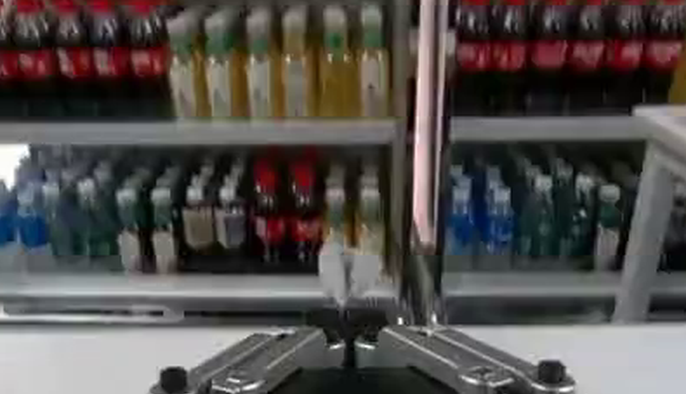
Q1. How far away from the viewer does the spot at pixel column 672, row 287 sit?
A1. approximately 117.2 centimeters

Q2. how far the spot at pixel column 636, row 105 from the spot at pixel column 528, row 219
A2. approximately 30.0 centimeters

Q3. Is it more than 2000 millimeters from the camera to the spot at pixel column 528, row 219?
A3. no

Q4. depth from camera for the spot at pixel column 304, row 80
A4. approximately 108.9 centimeters

